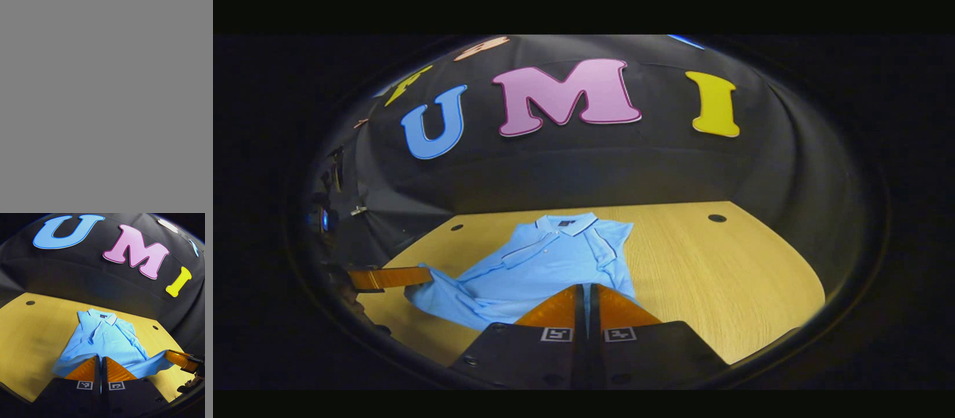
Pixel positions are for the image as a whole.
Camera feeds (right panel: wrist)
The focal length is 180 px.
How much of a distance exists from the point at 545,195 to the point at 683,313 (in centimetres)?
55.9

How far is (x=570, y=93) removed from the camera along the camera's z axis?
1.076 feet

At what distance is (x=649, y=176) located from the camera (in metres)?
0.515

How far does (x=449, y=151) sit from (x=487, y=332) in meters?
0.679

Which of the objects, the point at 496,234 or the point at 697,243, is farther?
the point at 496,234

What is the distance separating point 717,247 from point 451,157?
2.876 ft

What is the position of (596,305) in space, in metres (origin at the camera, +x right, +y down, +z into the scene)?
(0.008, 0.062, 0.105)

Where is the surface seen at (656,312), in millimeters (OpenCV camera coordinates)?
(109, 152, 213)

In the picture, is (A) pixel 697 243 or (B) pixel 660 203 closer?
(A) pixel 697 243

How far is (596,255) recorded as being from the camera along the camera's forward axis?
36.9cm

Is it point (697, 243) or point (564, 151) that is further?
point (564, 151)

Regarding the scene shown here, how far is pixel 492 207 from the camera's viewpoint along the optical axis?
0.637 metres

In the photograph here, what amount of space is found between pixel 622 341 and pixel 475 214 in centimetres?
80.5

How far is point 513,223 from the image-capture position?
55.4 centimetres

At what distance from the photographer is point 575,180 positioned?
54.4cm

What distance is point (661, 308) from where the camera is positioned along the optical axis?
0.217 meters

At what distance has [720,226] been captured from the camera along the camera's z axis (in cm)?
38.3

